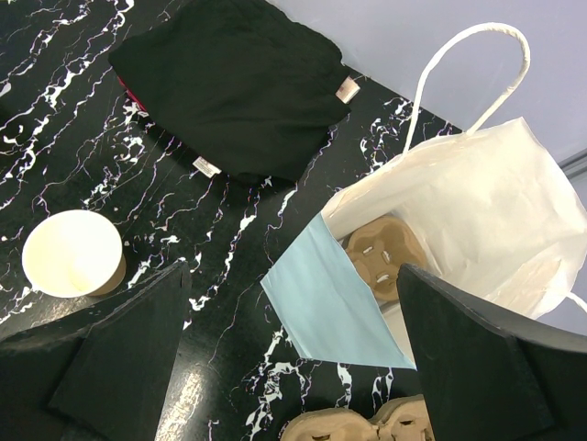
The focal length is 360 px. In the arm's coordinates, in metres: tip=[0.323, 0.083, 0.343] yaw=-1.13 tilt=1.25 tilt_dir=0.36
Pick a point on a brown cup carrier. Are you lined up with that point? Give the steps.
Brown cup carrier: at (383, 243)
Going straight down, the gripper lands at: (236, 334)
Gap right in the image ≈ 0.206 m
Gap up in the image ≈ 0.126 m
Image right, in the arm's axes = (cos(yaw), sin(yaw)) = (cos(-1.13), sin(-1.13)) = (0.427, -0.904)
Image up, in the arm's axes = (-sin(yaw), cos(yaw)) = (0.904, 0.427)
Move = gap right × image right + gap up × image up = 0.206 × (0.427, -0.904) + 0.126 × (0.904, 0.427) = (0.202, -0.132) m
Goal = tip + move = (0.323, 0.083) + (0.202, -0.132) = (0.525, -0.049) m
Length of the move = √(0.202² + (-0.132)²) = 0.241 m
Lined up (within 0.02 m)? 0.241 ≥ 0.02, so no
